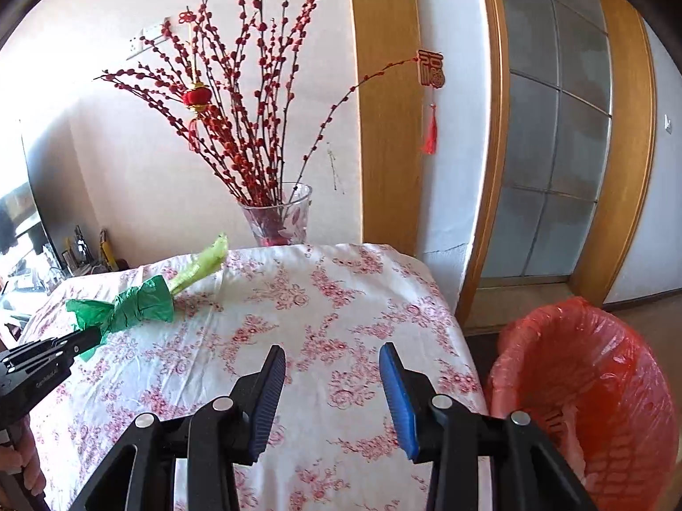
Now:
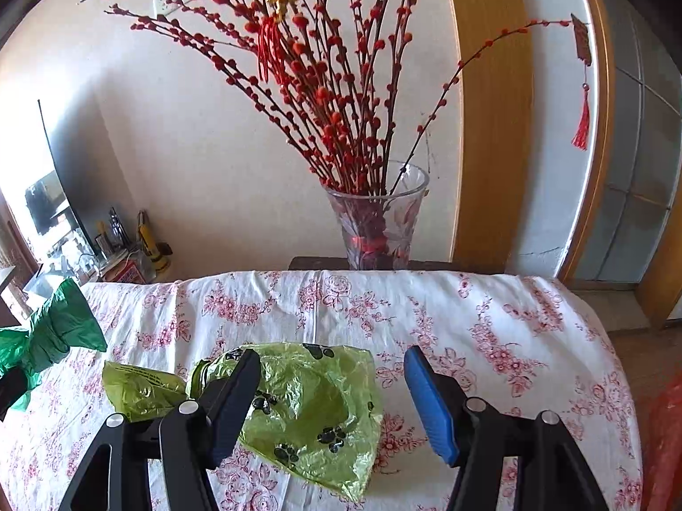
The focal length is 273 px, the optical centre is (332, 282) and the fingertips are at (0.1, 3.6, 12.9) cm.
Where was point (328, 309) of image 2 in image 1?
[229, 270]
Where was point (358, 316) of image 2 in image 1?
[245, 271]
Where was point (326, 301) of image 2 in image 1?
[227, 265]
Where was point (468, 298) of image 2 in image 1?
[311, 257]
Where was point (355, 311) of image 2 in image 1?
[243, 269]
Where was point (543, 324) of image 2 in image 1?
[363, 269]
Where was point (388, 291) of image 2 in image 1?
[262, 257]
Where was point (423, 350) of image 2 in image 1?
[279, 286]
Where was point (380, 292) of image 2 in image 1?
[257, 258]
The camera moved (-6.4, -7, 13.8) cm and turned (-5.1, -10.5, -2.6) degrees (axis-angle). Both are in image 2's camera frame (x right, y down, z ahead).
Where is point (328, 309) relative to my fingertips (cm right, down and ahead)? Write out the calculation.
Match in image 1: (229, 270)
Lens distortion: small
With the camera's turn undone = (229, 270) rotated by (5.1, 10.5, 2.6) degrees = (284, 243)
Disparity in y = 243 - 309 = -66 px
Pixels from centre = 243 - 282 = -39 px
Depth = (focal length × move down - pixels from centre × move ahead) / disparity = (273 × (-7) - (-39) × 13.8) / (-66) = (-1911 - (-538.2)) / (-66) = -1372.8 / (-66) = 20.8 cm
Right of the camera = (x - centre x) × depth / focal length = (328 - 332) × 20.8 / 273 = -0.3 cm
Down from the camera = (y - centre y) × depth / focal length = (309 - 282) × 20.8 / 273 = 2.1 cm
Offset = (right, down, depth) - fingertips = (-0.3, 2.1, 20.8) - (0.1, 3.6, 12.9) = (-0.4, -1.5, 7.9) cm
Between the fingers? no
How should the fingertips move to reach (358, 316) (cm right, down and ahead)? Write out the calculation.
Match in image 1: (245, 271)
Lens distortion: small
With the camera's turn undone = (245, 271) rotated by (5.1, 10.5, 2.6) degrees = (298, 245)
Disparity in y = 245 - 316 = -71 px
Pixels from centre = 245 - 282 = -37 px
Depth = (focal length × move down - pixels from centre × move ahead) / disparity = (273 × (-7) - (-37) × 13.8) / (-71) = (-1911 - (-510.6)) / (-71) = -1400.4 / (-71) = 19.7 cm
Right of the camera = (x - centre x) × depth / focal length = (358 - 332) × 19.7 / 273 = 1.9 cm
Down from the camera = (y - centre y) × depth / focal length = (316 - 282) × 19.7 / 273 = 2.5 cm
Offset = (right, down, depth) - fingertips = (1.9, 2.5, 19.7) - (0.1, 3.6, 12.9) = (1.8, -1.1, 6.8) cm
Between the fingers? no
